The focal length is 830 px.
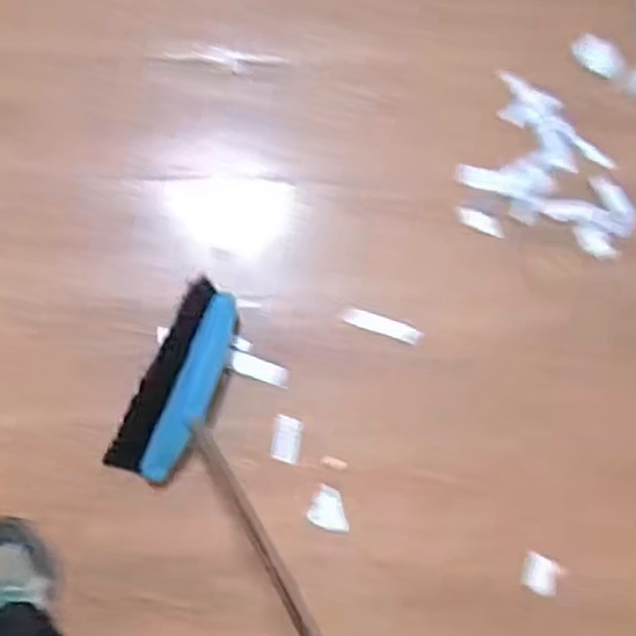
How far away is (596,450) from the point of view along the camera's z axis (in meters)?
1.116

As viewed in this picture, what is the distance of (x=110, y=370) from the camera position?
1.130 m

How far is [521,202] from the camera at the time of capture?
3.794 ft

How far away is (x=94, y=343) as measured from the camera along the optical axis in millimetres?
1138

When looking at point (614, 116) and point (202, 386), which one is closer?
point (202, 386)

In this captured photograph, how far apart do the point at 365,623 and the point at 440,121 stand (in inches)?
26.84

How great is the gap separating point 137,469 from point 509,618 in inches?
21.07

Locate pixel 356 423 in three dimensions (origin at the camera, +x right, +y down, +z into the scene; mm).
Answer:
(51, 141, 1106)

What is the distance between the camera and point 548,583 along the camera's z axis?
3.602ft

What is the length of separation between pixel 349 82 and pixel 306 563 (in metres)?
0.648

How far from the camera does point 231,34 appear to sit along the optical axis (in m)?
1.154

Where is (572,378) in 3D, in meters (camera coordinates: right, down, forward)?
(0.359, 0.085, 1.155)

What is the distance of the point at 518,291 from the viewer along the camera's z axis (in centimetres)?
115.2

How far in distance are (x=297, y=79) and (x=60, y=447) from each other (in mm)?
588

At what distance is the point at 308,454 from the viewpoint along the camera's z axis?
1105 mm

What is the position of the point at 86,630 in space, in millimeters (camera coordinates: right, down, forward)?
(-302, 407, 1066)

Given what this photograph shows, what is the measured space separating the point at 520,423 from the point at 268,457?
34.7 cm

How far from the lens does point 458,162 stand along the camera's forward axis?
1150 millimetres

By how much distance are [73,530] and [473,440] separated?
0.540 meters

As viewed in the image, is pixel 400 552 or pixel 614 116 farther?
pixel 614 116

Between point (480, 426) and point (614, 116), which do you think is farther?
point (614, 116)
